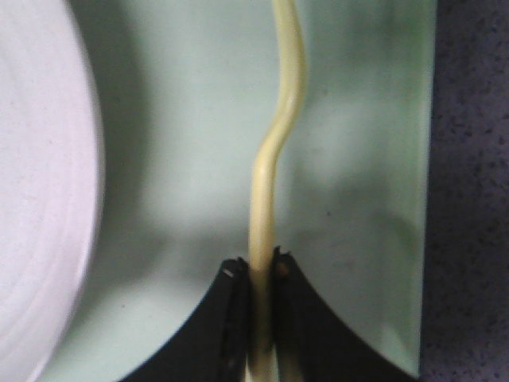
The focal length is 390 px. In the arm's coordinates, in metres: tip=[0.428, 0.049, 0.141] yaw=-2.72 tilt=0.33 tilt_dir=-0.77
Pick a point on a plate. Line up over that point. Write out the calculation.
Plate: at (186, 69)
Spot straight below the gripper: (262, 289)
Offset right in the picture ≈ -0.026 m
Offset up in the picture ≈ 0.069 m
Picture right, in the arm's axes = (cos(yaw), sin(yaw)) = (cos(-2.72), sin(-2.72)) = (-0.912, -0.409)
Picture up, in the arm's axes = (-sin(yaw), cos(yaw)) = (0.409, -0.912)
Move = offset right × picture right + offset up × picture up = -0.026 × (-0.912, -0.409) + 0.069 × (0.409, -0.912) = (0.052, -0.052) m
Goal = tip + move = (0.428, 0.049) + (0.052, -0.052) = (0.480, -0.003) m
Distance to move = √(0.052² + (-0.052)²) = 0.074 m
Lined up before the move (within 0.02 m)? 0.074 ≥ 0.02, so no
